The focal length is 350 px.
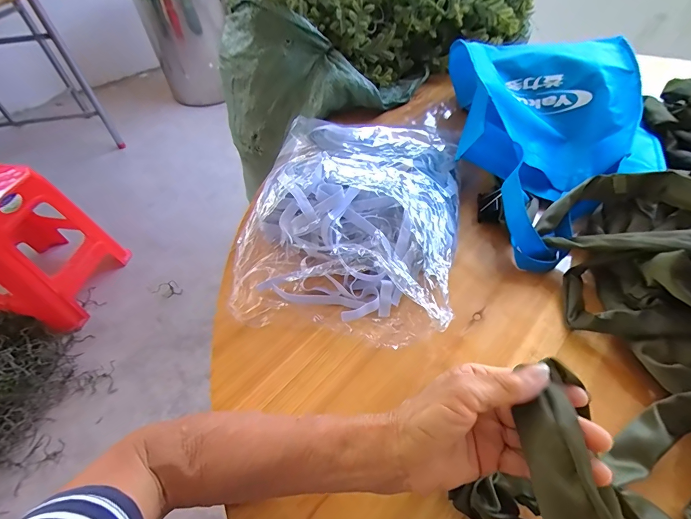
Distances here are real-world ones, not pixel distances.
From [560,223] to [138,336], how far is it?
52.07 inches

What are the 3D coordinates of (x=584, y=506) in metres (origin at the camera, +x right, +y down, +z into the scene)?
(0.126, 0.129, 0.185)

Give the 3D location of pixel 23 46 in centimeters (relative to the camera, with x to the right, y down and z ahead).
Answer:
(-160.5, -106.0, 175.7)

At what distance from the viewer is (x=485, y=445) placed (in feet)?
0.76

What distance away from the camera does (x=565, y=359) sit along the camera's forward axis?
0.35m

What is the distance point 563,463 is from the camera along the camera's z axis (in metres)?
0.20

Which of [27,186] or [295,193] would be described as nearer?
[295,193]

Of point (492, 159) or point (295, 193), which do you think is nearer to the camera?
point (295, 193)

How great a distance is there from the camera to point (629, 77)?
505mm

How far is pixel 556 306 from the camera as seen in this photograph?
0.39 m

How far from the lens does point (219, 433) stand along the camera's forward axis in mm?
263

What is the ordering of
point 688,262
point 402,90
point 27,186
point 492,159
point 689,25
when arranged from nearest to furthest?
point 688,262 < point 492,159 < point 402,90 < point 27,186 < point 689,25

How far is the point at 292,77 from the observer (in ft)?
2.09

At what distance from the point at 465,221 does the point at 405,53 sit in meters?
0.42

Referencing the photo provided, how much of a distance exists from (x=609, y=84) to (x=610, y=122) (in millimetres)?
65

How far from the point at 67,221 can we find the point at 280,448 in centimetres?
167.4

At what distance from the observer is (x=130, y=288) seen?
133.9 cm

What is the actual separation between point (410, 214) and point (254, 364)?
0.23 metres

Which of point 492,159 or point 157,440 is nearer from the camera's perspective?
point 157,440

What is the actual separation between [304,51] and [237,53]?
130mm

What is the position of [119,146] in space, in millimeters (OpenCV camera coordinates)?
(-1315, -660, 2055)

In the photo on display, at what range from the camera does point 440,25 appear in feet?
2.24

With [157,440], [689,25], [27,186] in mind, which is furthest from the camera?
[689,25]
